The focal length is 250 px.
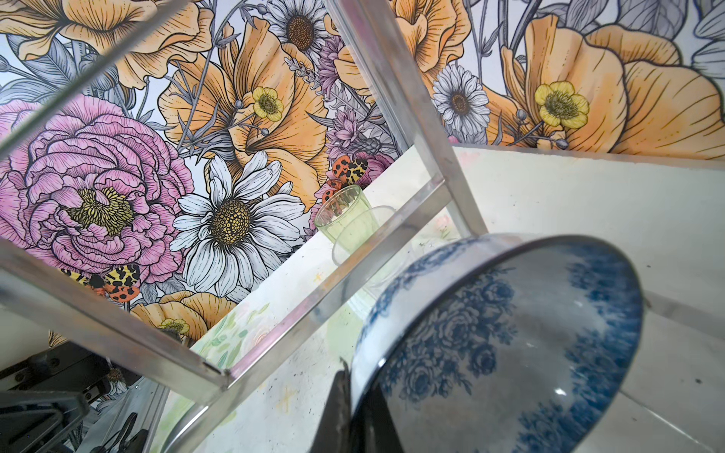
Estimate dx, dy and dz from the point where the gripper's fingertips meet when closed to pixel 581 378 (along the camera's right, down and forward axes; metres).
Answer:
(0.111, 0.012, 0.029)

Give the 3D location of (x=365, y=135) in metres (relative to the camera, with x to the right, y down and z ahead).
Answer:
(0.025, -0.235, 0.613)

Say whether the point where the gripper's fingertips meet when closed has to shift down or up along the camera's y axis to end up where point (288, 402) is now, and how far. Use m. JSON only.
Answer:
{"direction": "down", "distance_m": 0.128}

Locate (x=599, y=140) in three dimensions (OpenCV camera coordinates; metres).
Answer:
(0.279, -0.106, 0.290)

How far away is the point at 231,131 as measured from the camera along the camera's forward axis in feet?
1.710

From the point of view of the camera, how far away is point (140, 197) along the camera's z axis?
0.510 m

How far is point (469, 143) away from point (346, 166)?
277mm

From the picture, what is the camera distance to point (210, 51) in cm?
46.8

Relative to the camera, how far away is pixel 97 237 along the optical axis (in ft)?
1.669

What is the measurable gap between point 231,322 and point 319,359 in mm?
308

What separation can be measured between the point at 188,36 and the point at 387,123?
41.8cm

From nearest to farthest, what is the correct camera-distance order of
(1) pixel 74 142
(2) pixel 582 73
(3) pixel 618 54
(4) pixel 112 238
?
(3) pixel 618 54 < (2) pixel 582 73 < (1) pixel 74 142 < (4) pixel 112 238

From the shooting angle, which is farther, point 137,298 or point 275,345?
point 137,298

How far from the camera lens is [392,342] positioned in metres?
0.067

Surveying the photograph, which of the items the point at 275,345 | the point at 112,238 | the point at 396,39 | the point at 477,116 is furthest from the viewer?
the point at 112,238

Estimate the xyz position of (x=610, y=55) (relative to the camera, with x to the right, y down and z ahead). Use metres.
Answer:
(0.235, -0.160, 0.235)

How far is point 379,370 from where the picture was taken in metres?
0.068

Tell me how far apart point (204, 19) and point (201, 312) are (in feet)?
1.881

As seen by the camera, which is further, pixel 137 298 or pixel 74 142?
pixel 137 298

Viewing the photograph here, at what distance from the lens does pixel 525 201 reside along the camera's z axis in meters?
0.290

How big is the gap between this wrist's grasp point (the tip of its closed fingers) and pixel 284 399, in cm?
26.2

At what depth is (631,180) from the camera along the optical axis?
0.236 m

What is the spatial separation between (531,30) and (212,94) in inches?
20.33

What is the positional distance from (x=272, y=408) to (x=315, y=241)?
0.307 m

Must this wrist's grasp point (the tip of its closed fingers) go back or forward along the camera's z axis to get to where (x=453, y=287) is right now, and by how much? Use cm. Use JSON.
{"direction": "back", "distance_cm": 2.8}

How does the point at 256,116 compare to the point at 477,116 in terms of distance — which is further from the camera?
the point at 256,116

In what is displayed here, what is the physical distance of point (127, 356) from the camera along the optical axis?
0.332 feet
